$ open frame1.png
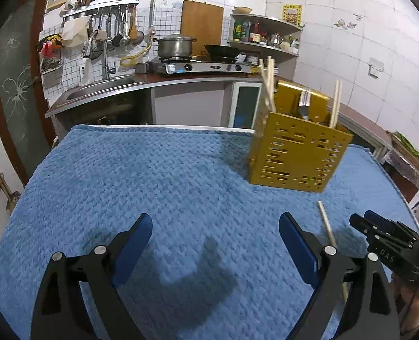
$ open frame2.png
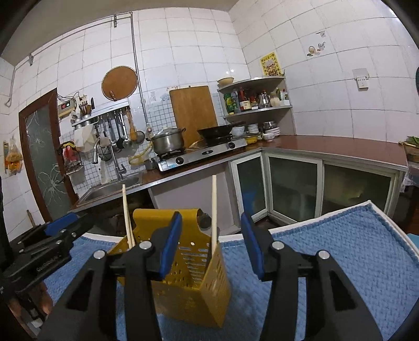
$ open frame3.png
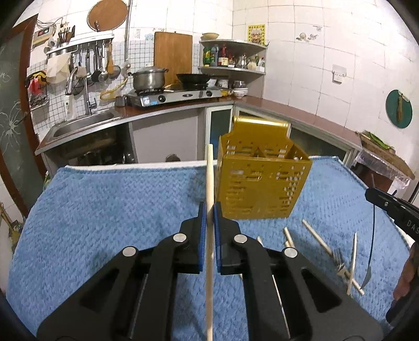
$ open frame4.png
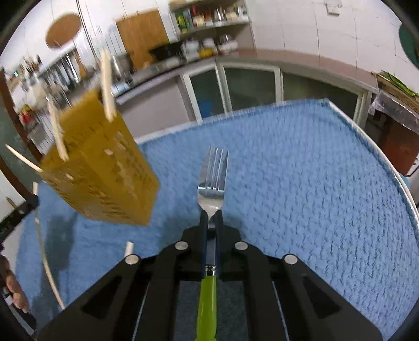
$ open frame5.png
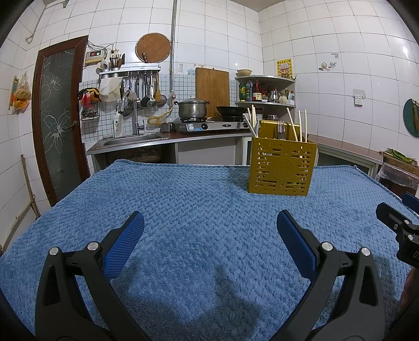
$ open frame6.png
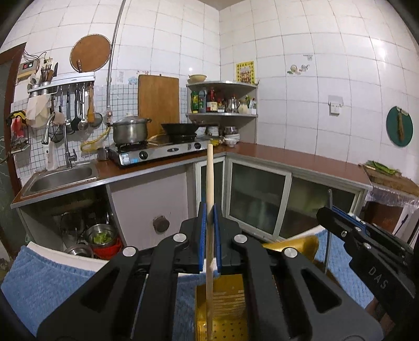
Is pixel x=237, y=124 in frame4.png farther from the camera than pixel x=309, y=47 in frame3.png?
no
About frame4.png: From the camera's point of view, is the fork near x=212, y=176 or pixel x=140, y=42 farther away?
pixel x=140, y=42
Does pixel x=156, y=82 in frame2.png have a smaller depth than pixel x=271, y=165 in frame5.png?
no
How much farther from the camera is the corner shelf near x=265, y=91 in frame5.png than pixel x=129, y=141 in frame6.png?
33.4 inches
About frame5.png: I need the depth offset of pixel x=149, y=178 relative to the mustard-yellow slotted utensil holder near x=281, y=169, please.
4.1 inches
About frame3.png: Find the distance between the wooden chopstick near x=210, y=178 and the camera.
5.4 inches
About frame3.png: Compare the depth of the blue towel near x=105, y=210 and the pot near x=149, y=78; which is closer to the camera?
the blue towel
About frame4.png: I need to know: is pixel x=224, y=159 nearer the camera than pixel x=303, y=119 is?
yes
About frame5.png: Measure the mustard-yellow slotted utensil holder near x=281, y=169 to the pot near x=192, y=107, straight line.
42.7 inches
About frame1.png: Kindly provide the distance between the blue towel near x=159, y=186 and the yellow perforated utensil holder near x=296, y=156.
8.7 inches
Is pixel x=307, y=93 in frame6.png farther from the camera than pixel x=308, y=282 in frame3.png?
yes
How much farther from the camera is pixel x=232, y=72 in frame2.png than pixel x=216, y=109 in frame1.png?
16.1 inches
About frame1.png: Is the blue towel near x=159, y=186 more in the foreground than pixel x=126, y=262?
no
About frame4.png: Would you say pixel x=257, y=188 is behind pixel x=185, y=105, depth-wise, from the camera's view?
no
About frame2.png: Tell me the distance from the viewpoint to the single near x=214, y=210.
6.9 inches
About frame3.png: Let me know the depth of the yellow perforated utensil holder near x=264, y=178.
9.3 inches
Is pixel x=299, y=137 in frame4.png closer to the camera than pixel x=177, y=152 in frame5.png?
yes
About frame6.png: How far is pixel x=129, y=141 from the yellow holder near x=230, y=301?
39.1 inches
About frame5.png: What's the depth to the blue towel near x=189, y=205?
12.6 inches
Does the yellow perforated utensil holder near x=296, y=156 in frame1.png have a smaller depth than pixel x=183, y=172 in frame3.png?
yes
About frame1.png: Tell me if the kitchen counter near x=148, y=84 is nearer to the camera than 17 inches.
no
